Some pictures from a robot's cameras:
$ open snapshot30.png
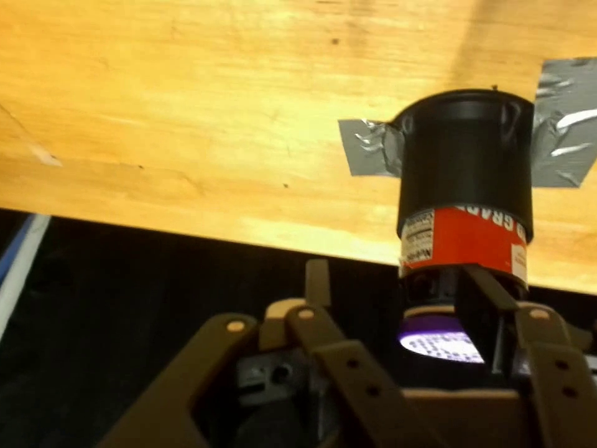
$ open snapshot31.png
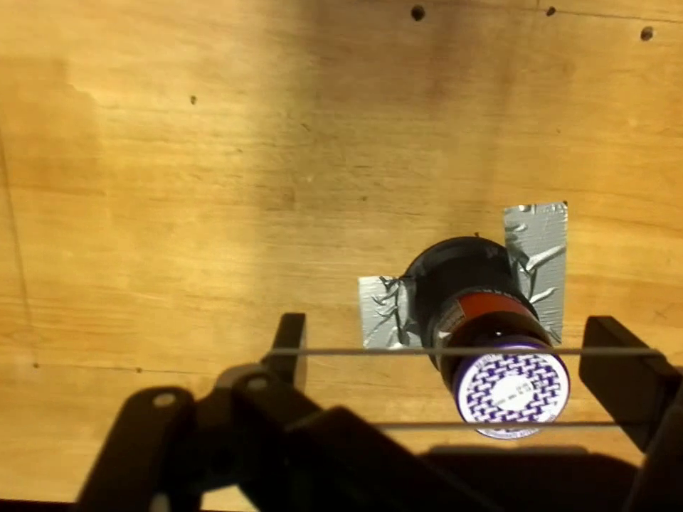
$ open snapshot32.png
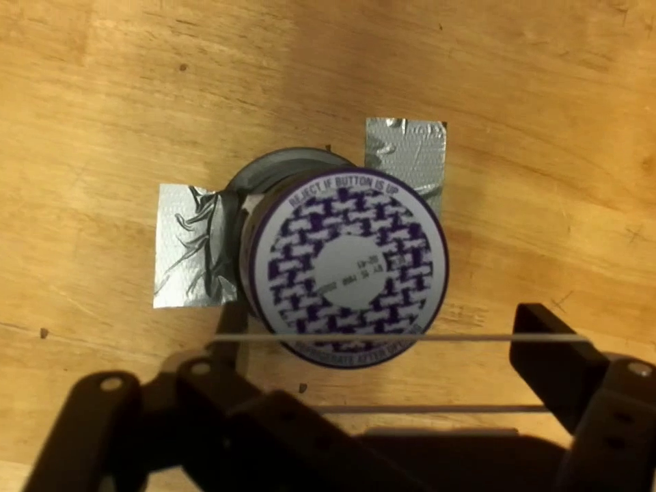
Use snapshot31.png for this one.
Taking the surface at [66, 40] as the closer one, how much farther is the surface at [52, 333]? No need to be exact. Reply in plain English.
The depth of the surface at [52, 333] exceeds that of the surface at [66, 40] by 78 mm.
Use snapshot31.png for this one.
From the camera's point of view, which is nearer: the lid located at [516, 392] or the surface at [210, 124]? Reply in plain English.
Of the lid located at [516, 392] and the surface at [210, 124], the lower depth value goes to the lid located at [516, 392].
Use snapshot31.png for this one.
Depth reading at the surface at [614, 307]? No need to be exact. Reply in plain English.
Looking through the camera, the surface at [614, 307] is about 426 mm away.
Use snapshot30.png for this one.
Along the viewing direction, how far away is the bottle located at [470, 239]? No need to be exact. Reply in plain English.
The camera sees the bottle located at [470, 239] at a depth of 240 mm.
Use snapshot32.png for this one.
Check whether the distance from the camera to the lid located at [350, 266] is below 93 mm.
nope
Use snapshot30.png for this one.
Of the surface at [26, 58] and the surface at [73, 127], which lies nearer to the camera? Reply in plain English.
Of the surface at [26, 58] and the surface at [73, 127], nearest the camera position is the surface at [26, 58].
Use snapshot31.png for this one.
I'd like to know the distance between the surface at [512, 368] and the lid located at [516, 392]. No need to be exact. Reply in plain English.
A straight line from the surface at [512, 368] to the lid located at [516, 392] would be 16 mm long.
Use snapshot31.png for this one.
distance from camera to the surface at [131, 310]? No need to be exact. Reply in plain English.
From where the picture was taken, the surface at [131, 310] is about 430 mm away.
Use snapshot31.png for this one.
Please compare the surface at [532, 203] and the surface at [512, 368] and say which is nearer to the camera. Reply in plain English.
Looking at the surface at [532, 203] and the surface at [512, 368], the camera sits closer to the surface at [512, 368].
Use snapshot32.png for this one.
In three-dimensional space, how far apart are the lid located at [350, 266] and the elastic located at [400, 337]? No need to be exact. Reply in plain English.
In the real scene, the lid located at [350, 266] and the elastic located at [400, 337] are separated by 27 mm, point to point.
